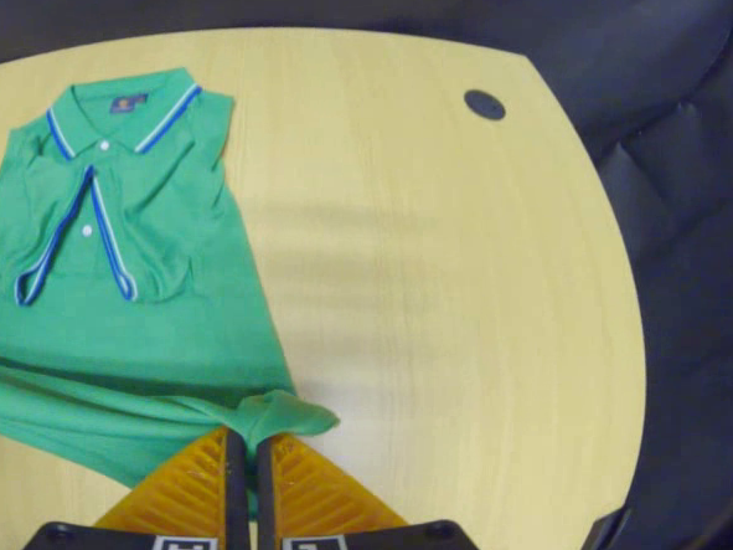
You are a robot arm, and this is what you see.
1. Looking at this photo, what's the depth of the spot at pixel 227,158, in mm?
About 337 mm from the camera.
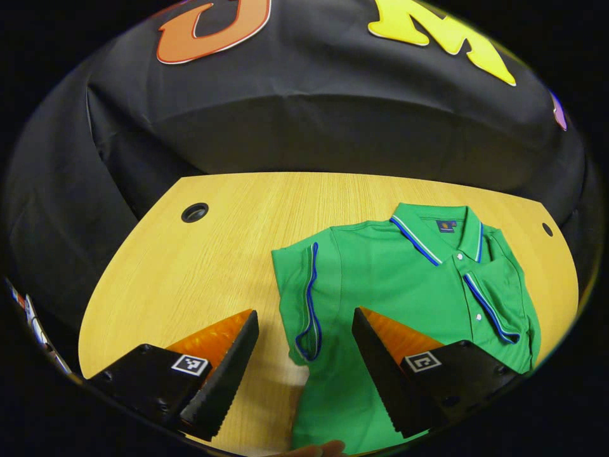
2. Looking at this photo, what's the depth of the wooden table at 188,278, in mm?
About 219 mm from the camera.
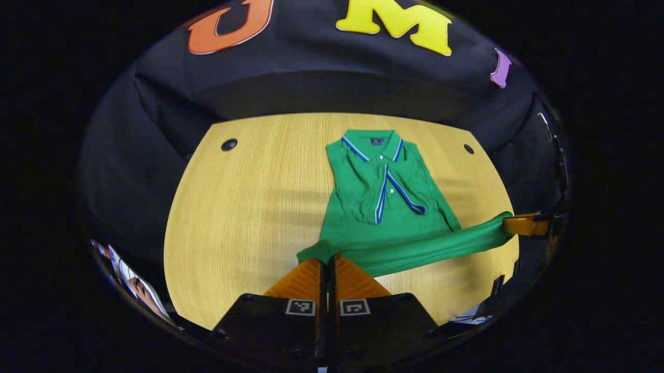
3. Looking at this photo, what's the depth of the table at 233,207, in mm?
About 304 mm from the camera.
